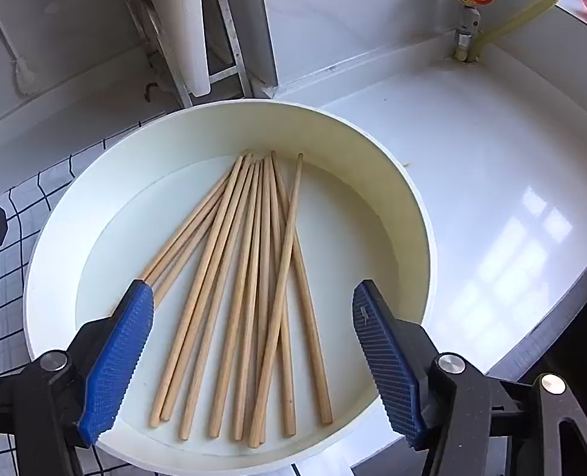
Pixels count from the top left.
is the spot at pixel x=176, y=368 more distant from the lens than the spot at pixel x=357, y=19
Write 1 for yes and 0 for no.
0
Is the spot at pixel x=255, y=47 at less than 14 cm from the camera? Write 1 for yes and 0 for no.
0
Compute the depth of the spot at pixel x=383, y=154 in camera coordinates.
About 26.1 cm from the camera.
Report the depth value at the spot at pixel x=39, y=73.
Roughly 42.8 cm from the viewpoint.
How far apart are the spot at pixel x=108, y=239 and the spot at pixel x=357, y=19 in real space, point to point?
About 34.9 cm, straight-line.
Find the distance between the spot at pixel x=486, y=20 and the camera.
Its depth is about 36.8 cm.
